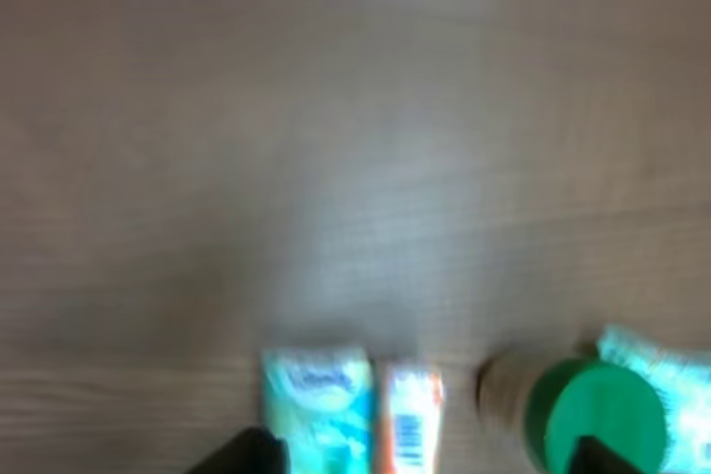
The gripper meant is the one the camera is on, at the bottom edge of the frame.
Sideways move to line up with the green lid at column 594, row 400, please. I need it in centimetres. right 7.7
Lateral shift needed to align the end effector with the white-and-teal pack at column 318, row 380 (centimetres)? left 4.9
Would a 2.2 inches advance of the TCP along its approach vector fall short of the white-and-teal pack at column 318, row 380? yep
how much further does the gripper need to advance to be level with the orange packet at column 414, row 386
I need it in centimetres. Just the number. 11.7
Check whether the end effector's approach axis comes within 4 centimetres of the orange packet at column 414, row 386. nope
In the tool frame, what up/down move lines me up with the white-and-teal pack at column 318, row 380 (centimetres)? down 7.6
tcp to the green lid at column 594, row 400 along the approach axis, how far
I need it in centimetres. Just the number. 10.5
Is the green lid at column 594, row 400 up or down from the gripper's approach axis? down
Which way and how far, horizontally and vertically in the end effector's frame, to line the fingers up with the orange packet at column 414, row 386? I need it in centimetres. left 0.3 / down 7.4
